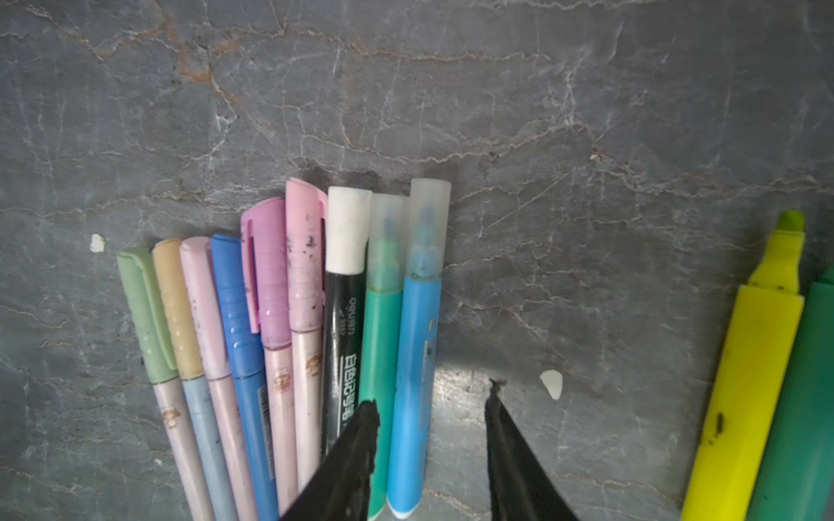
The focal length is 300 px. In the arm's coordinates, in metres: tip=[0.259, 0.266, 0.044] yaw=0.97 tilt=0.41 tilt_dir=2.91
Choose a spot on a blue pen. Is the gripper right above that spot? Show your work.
Blue pen: pixel (413, 361)
Going straight down, the gripper lands at: (434, 377)
Error right in the image ≈ -0.006 m
Error up in the image ≈ 0.008 m
Image right, in the arm's axes = (cos(yaw), sin(yaw)) = (cos(0.97), sin(0.97)) = (0.565, 0.825)
Image up, in the arm's axes = (-sin(yaw), cos(yaw)) = (-0.825, 0.565)
Move = error right × image right + error up × image up = -0.006 × (0.565, 0.825) + 0.008 × (-0.825, 0.565) = (-0.010, 0.000) m
Target = tip + move = (0.259, 0.266) + (-0.010, 0.000) = (0.249, 0.266) m
Distance to move = √((-0.010)² + 0.000²) = 0.010 m
Lined up (within 0.02 m)? 0.010 < 0.02, so yes
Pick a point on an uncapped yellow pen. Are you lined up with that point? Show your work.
Uncapped yellow pen: pixel (758, 361)
Going straight down, the gripper lands at: (434, 377)
Error right in the image ≈ 0.112 m
Error up in the image ≈ 0.013 m
Image right, in the arm's axes = (cos(yaw), sin(yaw)) = (cos(0.97), sin(0.97)) = (0.565, 0.825)
Image up, in the arm's axes = (-sin(yaw), cos(yaw)) = (-0.825, 0.565)
Move = error right × image right + error up × image up = 0.112 × (0.565, 0.825) + 0.013 × (-0.825, 0.565) = (0.053, 0.100) m
Target = tip + move = (0.259, 0.266) + (0.053, 0.100) = (0.312, 0.366) m
Distance to move = √(0.053² + 0.100²) = 0.113 m
Lined up (within 0.02 m)? 0.113 ≥ 0.02, so no
